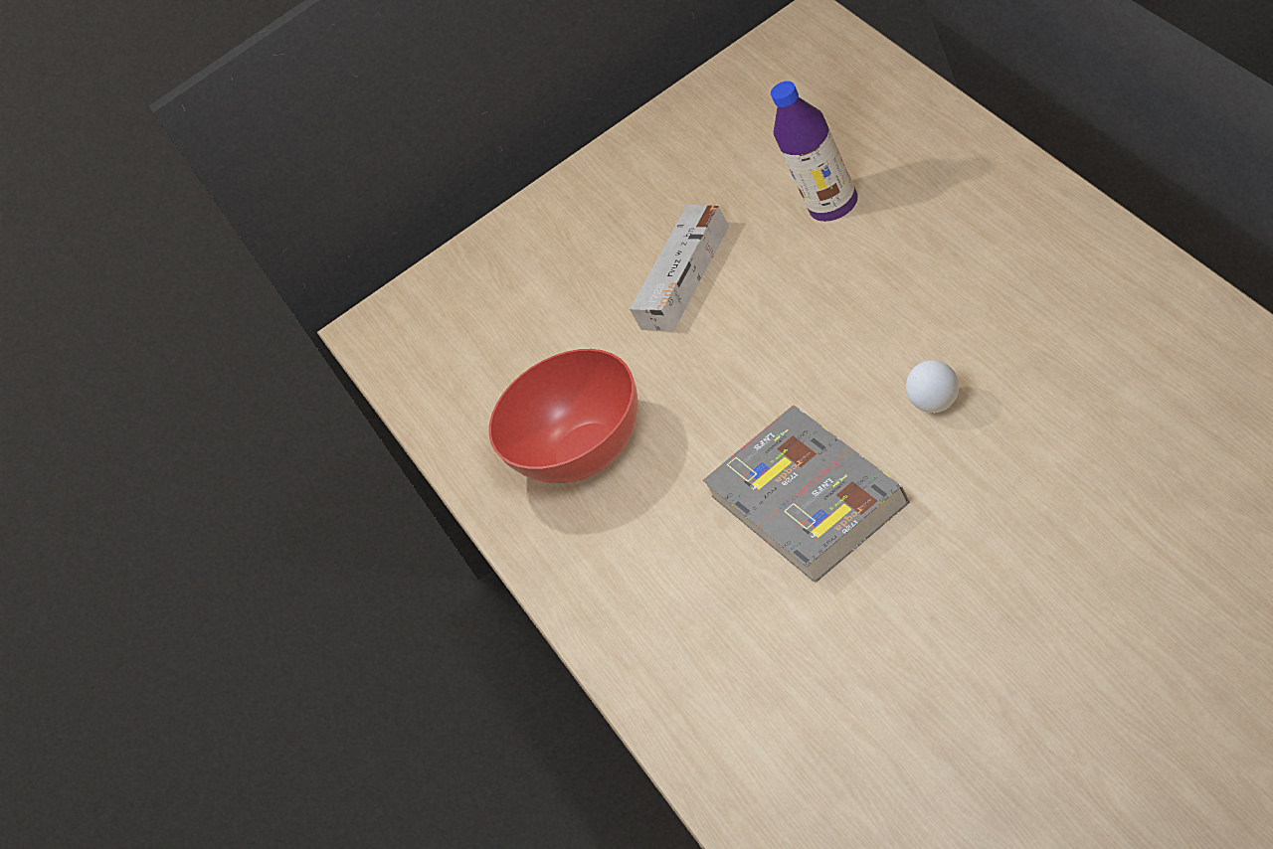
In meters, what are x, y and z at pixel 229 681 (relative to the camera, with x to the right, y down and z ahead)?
(-0.619, 0.391, 3.587)

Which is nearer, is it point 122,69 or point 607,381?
point 607,381

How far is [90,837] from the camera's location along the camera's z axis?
348.0 centimetres

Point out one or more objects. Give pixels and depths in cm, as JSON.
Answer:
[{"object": "bottle", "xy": [812, 155], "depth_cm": 275.3}, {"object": "box", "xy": [679, 267], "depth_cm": 281.4}]

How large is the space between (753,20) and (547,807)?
1.11 m

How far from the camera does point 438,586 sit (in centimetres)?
355.1

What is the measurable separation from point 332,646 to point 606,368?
1.01 metres

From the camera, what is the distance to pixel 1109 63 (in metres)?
2.82

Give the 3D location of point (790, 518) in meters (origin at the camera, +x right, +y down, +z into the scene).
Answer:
(0.162, 0.099, 2.490)

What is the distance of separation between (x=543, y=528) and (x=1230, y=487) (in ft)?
2.53

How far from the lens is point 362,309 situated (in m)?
3.06

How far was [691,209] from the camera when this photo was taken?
287.9 centimetres

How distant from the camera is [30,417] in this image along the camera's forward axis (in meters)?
4.24

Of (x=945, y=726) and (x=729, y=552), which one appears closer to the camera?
(x=945, y=726)

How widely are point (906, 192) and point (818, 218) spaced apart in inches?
4.27

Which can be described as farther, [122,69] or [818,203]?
[122,69]

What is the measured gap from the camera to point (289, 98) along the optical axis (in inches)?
116.77

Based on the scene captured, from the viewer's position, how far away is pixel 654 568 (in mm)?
2558
